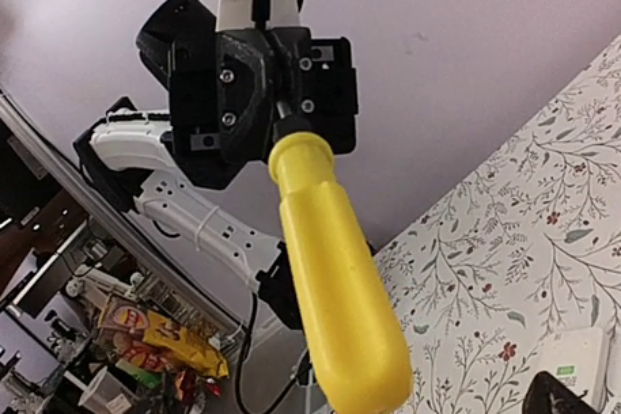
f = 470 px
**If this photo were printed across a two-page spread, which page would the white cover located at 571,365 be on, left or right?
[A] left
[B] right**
B

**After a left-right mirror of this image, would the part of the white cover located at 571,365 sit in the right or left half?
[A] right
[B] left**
B

